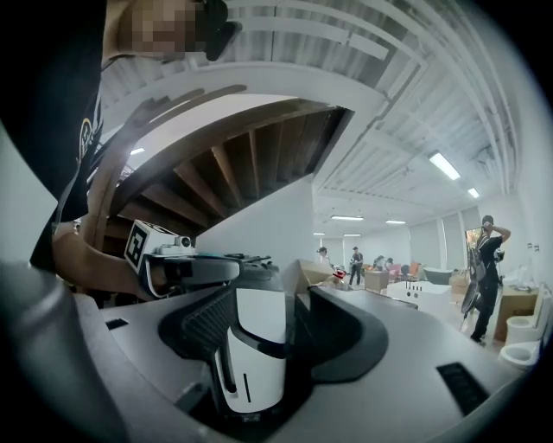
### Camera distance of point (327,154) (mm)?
1552 mm

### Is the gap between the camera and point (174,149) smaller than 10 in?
no

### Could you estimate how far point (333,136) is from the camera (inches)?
52.5 in

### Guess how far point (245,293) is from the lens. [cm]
51.6 cm

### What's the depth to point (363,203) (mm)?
3231 mm

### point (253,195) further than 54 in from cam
yes

